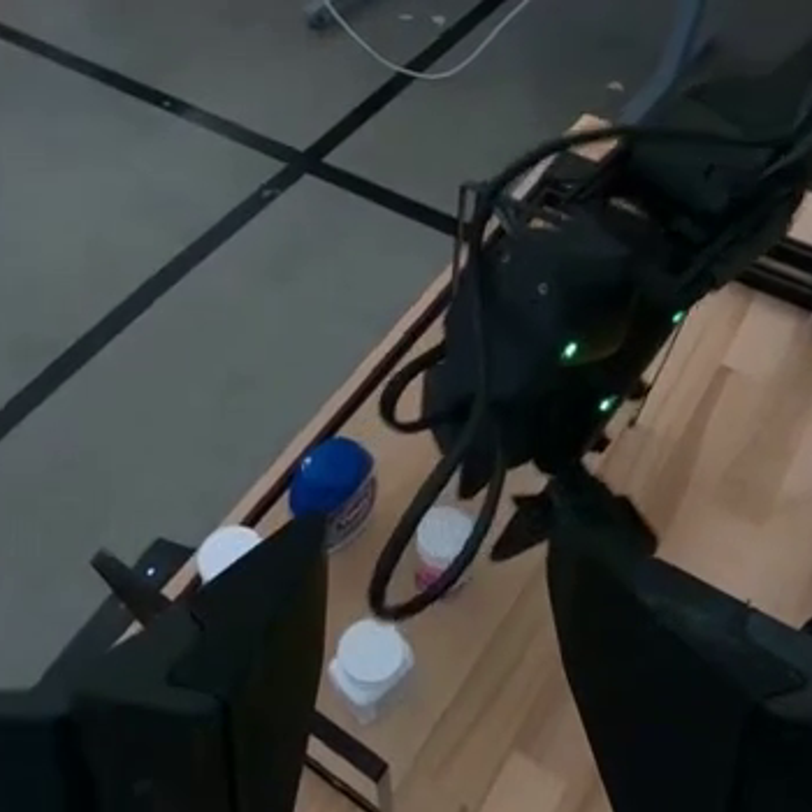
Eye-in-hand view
how wide the white bottle at (372,653) is (inches)?
Answer: 1.6
How much distance separates the camera from the blue bottle at (332,488) (inches)?
Answer: 20.0
If you measured straight from the blue bottle at (332,488) to the white bottle at (372,653) with a ruler, what would you get (inches)?
Answer: 4.5
